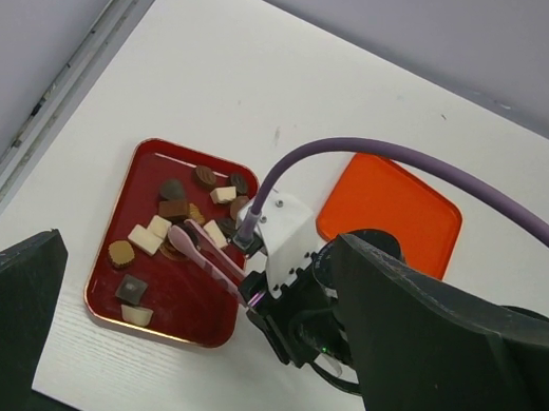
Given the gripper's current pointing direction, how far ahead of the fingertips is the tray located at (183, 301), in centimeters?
In the gripper's forward direction, the gap from the tips to the tray located at (183, 301) measures 14.8 centimeters.
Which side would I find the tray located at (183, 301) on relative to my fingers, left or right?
Horizontally, the tray located at (183, 301) is offset from the gripper to the left.
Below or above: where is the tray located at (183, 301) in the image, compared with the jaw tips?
The tray located at (183, 301) appears below the jaw tips in the image.
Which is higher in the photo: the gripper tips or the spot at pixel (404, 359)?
In the photo, the gripper tips appear higher than the spot at pixel (404, 359).
